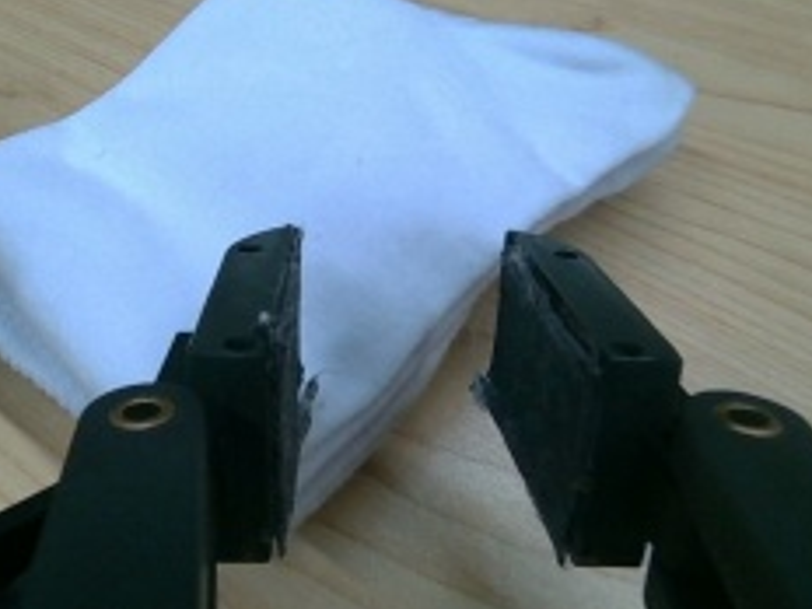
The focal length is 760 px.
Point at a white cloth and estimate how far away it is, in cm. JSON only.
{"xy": [337, 110], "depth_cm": 12.3}
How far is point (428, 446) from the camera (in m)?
0.136
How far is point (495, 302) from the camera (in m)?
0.149
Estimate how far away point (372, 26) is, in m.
0.141
